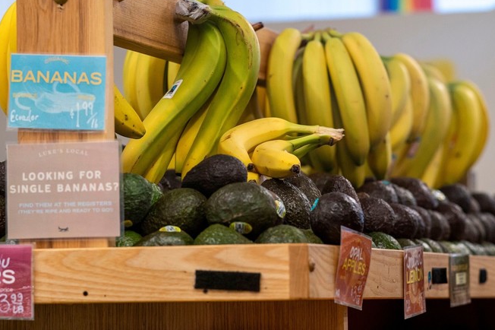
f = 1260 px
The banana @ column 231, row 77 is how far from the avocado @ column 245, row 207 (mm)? 285 millimeters
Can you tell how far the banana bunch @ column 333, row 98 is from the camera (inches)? 73.8 inches
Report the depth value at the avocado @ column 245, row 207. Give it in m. 1.395 meters
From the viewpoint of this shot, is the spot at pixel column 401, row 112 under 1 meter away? no
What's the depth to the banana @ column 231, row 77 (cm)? 163.2 centimeters
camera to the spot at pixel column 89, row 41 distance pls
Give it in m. 1.405 meters
